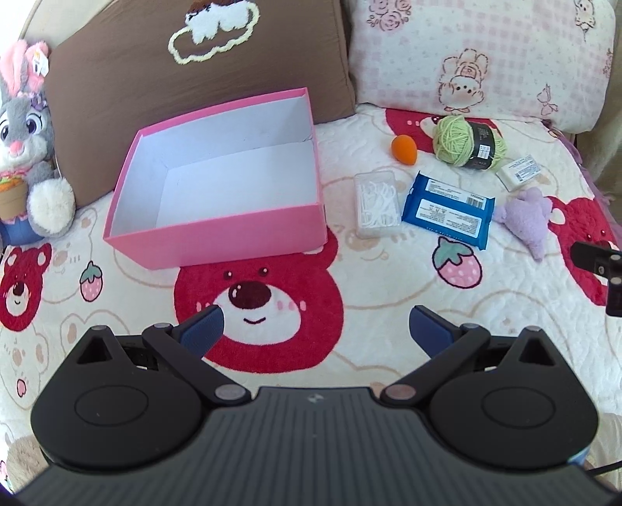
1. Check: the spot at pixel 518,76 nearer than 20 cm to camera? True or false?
False
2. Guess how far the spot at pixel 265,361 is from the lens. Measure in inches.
~12.4 in
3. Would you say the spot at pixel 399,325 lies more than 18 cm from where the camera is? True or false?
True
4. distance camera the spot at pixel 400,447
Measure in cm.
~4.3 cm
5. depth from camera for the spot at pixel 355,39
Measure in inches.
~15.5 in
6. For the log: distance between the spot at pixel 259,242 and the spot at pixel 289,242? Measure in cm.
~3.5 cm
